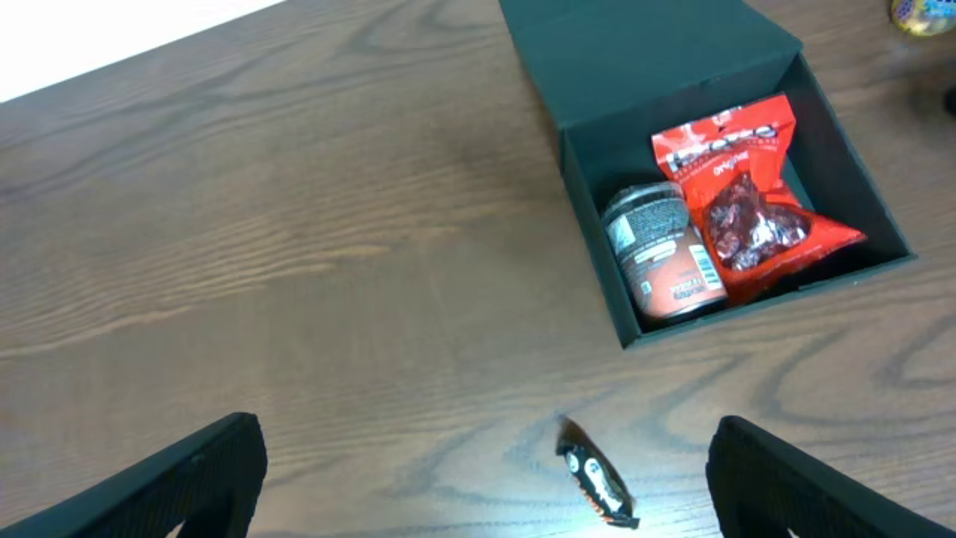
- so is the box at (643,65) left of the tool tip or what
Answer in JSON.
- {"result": false}
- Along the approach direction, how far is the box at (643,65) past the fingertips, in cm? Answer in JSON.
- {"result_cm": 38}
